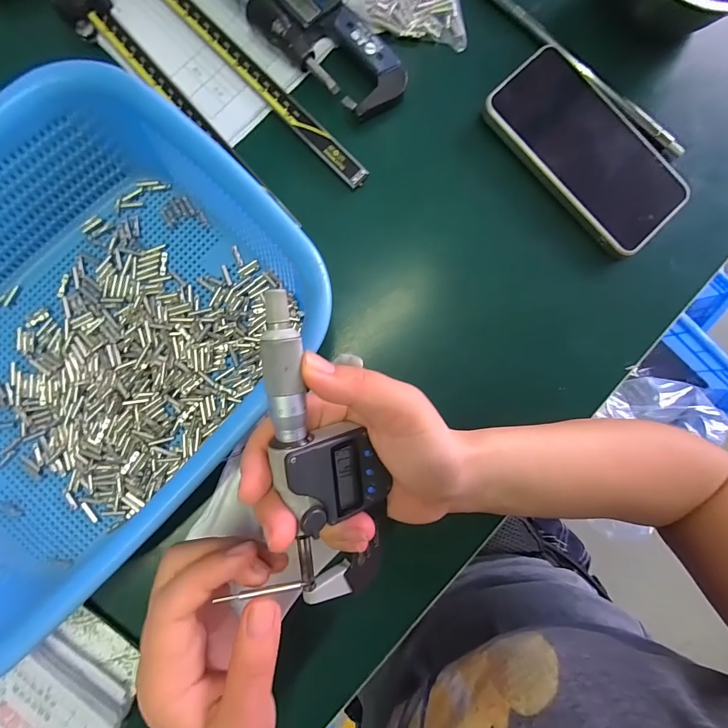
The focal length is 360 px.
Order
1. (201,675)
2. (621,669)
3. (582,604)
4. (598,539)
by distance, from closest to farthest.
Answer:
(201,675), (621,669), (582,604), (598,539)

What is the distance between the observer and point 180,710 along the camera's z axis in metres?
0.153

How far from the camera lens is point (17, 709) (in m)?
0.217

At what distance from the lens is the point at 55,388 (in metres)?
0.241

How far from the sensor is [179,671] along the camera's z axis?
0.507 feet

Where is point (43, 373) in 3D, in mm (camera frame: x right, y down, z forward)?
(-214, 6, 241)

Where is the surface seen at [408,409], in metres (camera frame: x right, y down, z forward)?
(0.020, 0.020, 0.164)

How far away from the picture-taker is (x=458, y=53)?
274mm

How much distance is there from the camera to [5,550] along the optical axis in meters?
0.228

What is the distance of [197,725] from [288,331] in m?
0.174

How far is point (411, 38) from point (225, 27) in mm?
136

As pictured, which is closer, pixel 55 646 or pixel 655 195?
pixel 55 646

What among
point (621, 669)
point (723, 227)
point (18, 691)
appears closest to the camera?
point (621, 669)

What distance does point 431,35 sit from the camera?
0.270m

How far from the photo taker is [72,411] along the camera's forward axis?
23.9 cm

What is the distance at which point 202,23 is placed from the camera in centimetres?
25.9

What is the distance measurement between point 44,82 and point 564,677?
407mm

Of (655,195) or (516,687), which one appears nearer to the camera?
(516,687)

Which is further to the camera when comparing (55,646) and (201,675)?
(55,646)

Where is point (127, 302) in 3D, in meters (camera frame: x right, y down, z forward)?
(-0.163, -0.043, 0.248)

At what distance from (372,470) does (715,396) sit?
0.778 m

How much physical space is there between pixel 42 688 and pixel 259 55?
0.440m

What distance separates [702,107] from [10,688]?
2.037ft
